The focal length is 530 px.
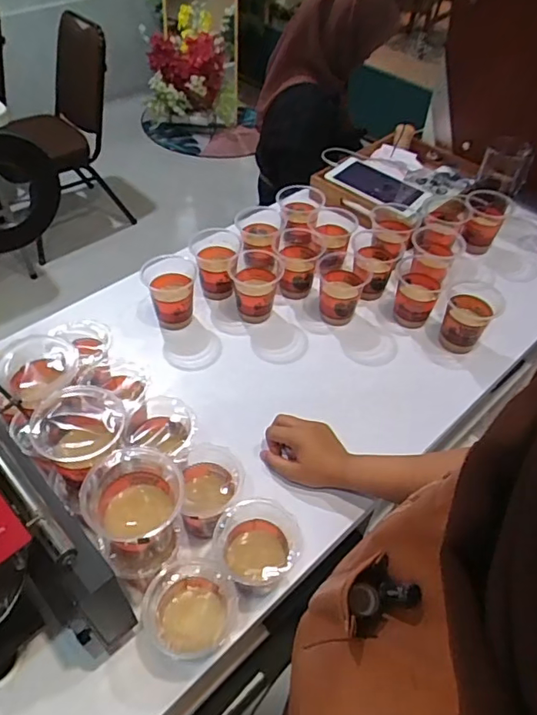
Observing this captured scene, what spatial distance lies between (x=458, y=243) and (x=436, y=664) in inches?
33.16

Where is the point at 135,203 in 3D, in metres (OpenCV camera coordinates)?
(-0.618, -0.714, 2.448)

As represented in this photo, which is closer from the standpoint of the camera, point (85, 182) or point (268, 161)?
point (268, 161)

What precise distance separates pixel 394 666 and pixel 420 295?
655 mm

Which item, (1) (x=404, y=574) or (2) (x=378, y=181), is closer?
(1) (x=404, y=574)

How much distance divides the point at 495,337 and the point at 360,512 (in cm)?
41.2

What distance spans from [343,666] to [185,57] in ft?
9.283

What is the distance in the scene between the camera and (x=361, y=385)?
0.839 m

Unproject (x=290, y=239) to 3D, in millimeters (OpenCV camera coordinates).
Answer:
(40, -216, 968)

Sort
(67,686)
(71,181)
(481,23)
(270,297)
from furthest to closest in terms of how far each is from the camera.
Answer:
(71,181) → (481,23) → (270,297) → (67,686)

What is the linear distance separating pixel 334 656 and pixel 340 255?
0.688 meters

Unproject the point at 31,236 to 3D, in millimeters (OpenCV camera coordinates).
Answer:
(-123, -63, 275)

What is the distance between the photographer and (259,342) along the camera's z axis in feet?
2.905

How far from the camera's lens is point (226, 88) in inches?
104.06

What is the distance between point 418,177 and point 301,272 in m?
0.457

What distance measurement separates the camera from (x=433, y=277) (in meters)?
0.919

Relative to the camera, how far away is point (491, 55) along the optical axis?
1.069 meters

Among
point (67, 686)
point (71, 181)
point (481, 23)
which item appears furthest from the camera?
point (71, 181)

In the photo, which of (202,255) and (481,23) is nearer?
(202,255)

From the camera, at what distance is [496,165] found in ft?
3.529

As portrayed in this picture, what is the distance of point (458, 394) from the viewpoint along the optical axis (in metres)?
0.826

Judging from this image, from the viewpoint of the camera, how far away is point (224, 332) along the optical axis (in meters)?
0.893

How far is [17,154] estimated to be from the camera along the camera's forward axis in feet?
0.807
